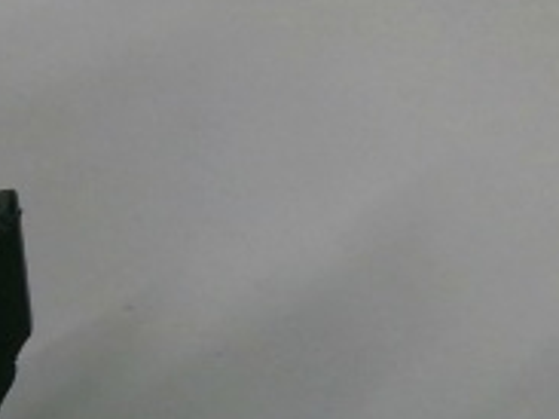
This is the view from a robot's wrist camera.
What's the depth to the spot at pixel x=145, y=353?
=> Measured from the camera, the spot at pixel x=145, y=353 is 4.7 inches away.
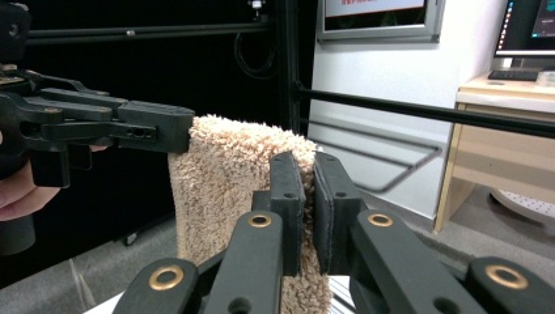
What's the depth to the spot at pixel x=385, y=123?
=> Measured from the camera, the spot at pixel x=385, y=123 is 57.8 inches away.
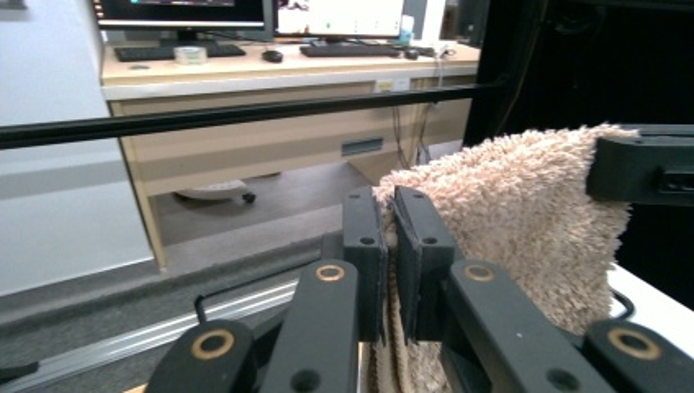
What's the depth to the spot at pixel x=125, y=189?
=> Measured from the camera, the spot at pixel x=125, y=189 is 46.3 inches away.
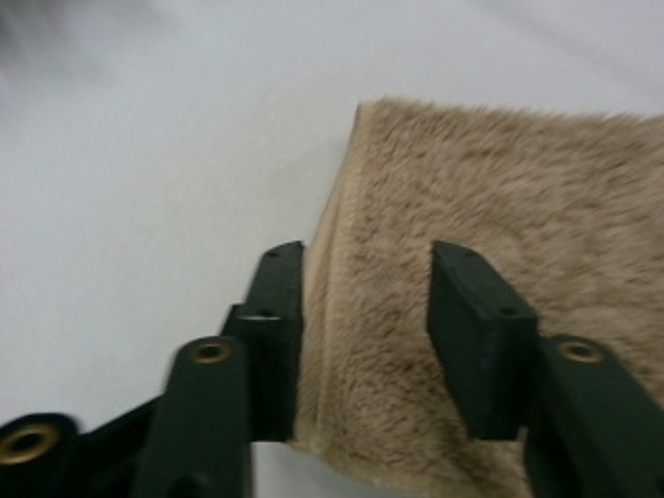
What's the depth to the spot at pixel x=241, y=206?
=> Measured from the camera, the spot at pixel x=241, y=206 is 7.7 inches away.
